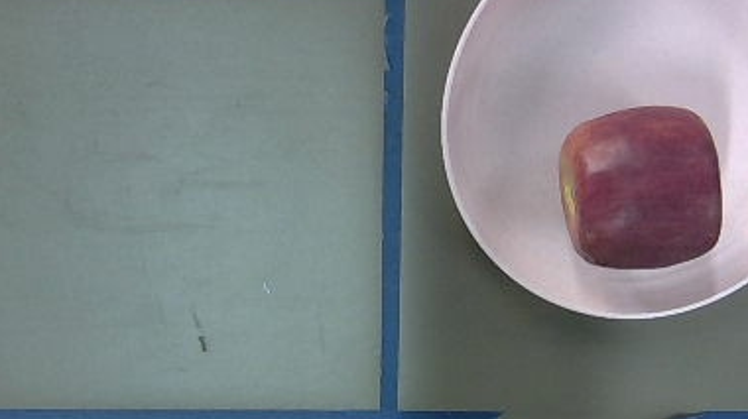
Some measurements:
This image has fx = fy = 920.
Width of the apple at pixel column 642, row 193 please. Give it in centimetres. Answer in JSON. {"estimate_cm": 7.0}
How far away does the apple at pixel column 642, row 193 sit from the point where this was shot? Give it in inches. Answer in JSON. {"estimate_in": 15.6}
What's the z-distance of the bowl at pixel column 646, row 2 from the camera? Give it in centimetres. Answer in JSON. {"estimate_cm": 44.3}
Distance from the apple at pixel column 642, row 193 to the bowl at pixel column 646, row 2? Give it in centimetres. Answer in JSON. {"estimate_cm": 10.8}
